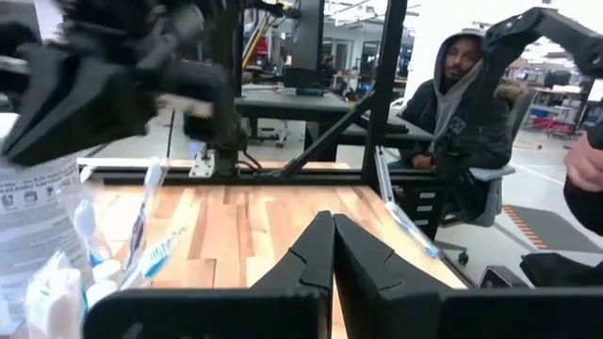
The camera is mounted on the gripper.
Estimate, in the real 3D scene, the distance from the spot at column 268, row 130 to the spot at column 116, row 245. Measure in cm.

342.7

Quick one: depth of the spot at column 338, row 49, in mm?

4467

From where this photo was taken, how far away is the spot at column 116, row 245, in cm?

46.5

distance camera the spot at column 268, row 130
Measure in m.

3.829

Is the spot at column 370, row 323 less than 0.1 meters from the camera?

Yep

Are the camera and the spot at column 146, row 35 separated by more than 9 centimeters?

Yep

